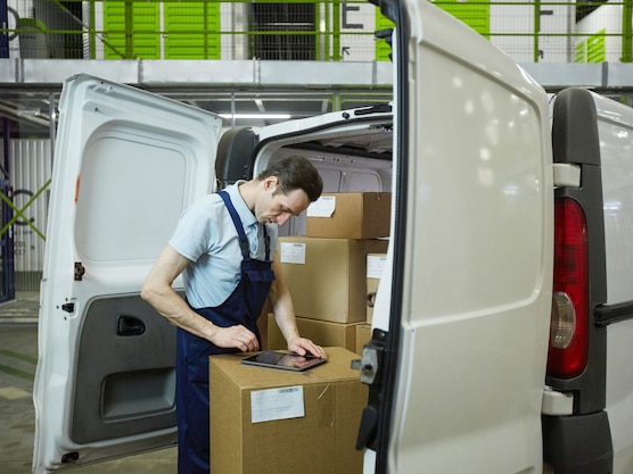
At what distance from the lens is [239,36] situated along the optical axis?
27.4ft

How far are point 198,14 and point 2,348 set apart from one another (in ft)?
16.3

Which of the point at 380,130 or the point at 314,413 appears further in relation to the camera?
the point at 380,130

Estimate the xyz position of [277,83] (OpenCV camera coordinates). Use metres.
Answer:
(-0.48, -1.88, 7.10)

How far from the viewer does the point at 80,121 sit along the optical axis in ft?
7.43

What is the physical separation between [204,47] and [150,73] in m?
0.93

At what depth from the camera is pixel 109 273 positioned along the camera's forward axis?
2499mm

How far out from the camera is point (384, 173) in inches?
157

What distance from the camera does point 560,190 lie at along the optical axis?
164 centimetres

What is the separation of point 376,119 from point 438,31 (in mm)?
908

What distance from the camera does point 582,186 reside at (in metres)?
1.63

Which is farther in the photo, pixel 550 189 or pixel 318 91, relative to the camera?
pixel 318 91

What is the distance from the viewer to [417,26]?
1242 millimetres

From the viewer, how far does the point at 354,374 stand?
76.2 inches

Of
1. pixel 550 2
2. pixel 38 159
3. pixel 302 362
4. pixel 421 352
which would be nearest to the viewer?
pixel 421 352

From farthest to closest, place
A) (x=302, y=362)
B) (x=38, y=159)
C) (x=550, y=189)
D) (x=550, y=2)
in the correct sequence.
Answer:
(x=38, y=159), (x=550, y=2), (x=302, y=362), (x=550, y=189)

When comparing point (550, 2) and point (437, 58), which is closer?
point (437, 58)

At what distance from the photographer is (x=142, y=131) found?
8.45 ft

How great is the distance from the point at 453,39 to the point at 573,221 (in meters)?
0.64

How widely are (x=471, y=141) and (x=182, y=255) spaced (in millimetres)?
1216

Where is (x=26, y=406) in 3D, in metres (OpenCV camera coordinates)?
(-2.37, 1.39, 4.78)

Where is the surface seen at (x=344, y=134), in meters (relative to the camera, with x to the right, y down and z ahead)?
(0.12, -0.45, 2.56)

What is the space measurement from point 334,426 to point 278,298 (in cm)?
86
